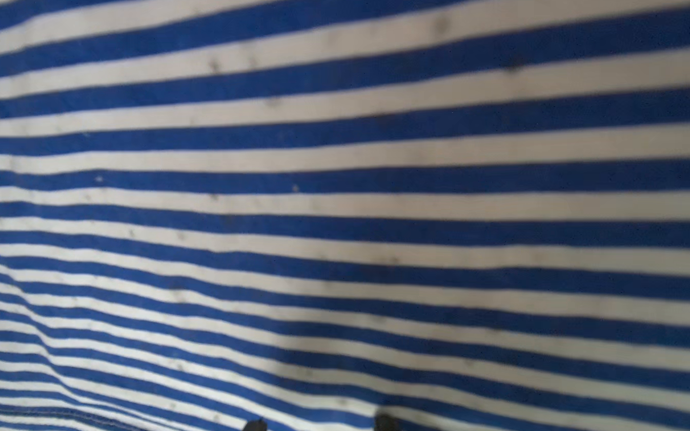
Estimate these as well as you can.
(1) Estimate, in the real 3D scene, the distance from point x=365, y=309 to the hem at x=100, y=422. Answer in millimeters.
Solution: 140 mm
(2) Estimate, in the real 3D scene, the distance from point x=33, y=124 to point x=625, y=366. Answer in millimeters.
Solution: 144 mm
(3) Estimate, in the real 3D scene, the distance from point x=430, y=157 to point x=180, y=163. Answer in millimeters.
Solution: 56 mm
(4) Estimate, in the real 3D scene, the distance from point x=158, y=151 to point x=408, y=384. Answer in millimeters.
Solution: 81 mm
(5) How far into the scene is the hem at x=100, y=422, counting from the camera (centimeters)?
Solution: 13.7 cm
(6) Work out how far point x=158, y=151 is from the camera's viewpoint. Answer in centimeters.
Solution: 7.8 cm
